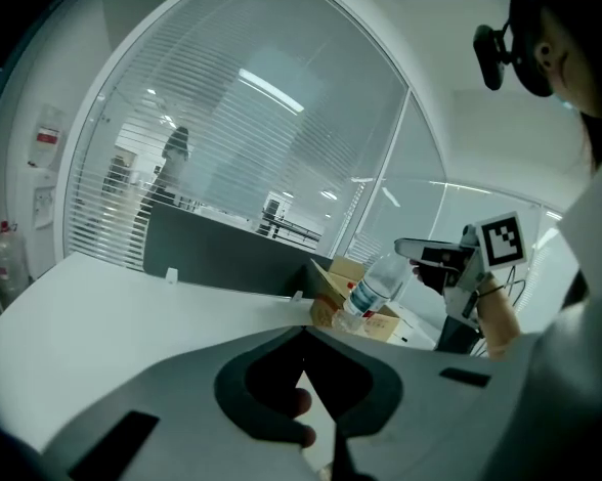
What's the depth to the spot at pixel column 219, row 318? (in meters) ~0.399m
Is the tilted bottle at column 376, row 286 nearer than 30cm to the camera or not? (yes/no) yes
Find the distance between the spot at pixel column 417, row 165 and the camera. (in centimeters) ~100.2cm
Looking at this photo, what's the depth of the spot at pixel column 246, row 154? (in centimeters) ~50.8cm
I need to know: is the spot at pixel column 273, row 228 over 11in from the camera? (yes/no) yes
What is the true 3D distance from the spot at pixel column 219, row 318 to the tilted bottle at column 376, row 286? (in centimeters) ~43.5cm
